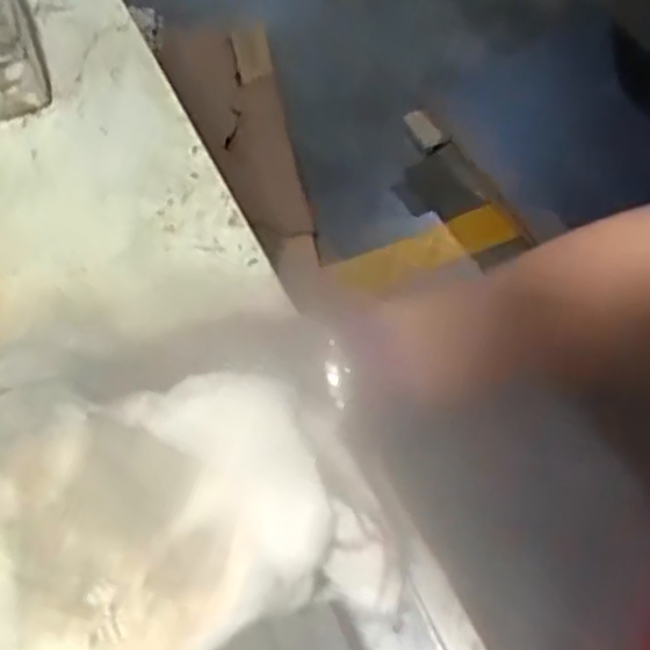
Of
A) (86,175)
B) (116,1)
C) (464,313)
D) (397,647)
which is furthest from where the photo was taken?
(116,1)

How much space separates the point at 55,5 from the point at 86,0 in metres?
0.037

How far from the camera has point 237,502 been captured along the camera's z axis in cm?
33.7

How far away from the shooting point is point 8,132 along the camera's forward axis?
0.743 metres

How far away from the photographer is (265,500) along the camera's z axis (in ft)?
1.112

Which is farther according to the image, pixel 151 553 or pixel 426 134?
pixel 426 134

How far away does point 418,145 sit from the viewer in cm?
178.3

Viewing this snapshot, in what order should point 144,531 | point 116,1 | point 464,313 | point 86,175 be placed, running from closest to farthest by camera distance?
point 144,531 < point 464,313 < point 86,175 < point 116,1

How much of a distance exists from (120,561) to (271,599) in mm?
64

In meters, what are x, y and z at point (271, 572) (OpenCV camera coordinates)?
(-0.022, 0.106, 0.341)

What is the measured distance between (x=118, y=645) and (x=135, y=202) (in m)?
0.421

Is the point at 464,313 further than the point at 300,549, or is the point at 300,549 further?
the point at 464,313

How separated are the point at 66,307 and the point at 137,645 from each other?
333 millimetres

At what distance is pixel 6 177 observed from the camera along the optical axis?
711mm

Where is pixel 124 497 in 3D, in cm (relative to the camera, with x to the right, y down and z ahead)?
(-8.0, 7.0, 33.0)

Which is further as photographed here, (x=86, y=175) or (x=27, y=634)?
(x=86, y=175)

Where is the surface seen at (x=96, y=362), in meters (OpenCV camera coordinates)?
(-0.161, 0.028, 0.586)

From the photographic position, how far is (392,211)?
188.4cm

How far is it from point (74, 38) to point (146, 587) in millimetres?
629

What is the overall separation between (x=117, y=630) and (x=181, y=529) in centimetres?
4.8

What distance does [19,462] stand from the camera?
33.0 cm

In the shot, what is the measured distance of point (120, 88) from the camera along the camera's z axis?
2.509 feet

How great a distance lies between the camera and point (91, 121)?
29.33 inches
